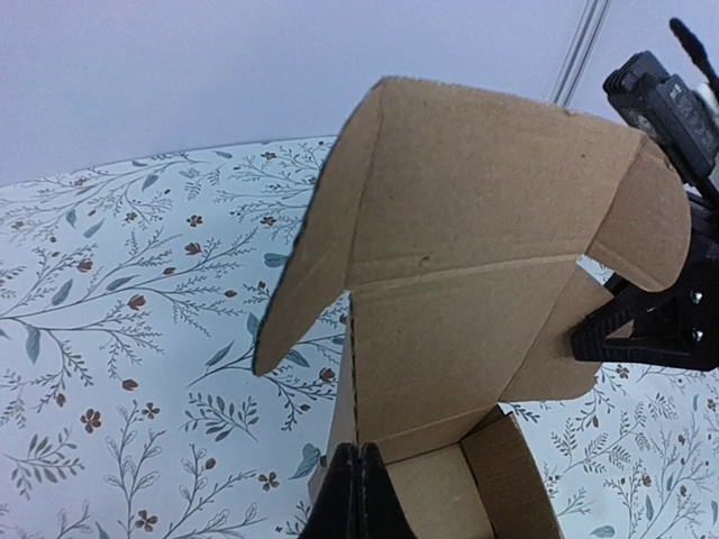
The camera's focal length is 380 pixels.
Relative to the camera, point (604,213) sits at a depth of 11.9 cm.
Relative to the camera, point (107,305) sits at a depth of 26.8 cm.
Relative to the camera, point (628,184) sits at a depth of 11.1 cm.
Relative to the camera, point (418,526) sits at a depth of 19.7 cm.
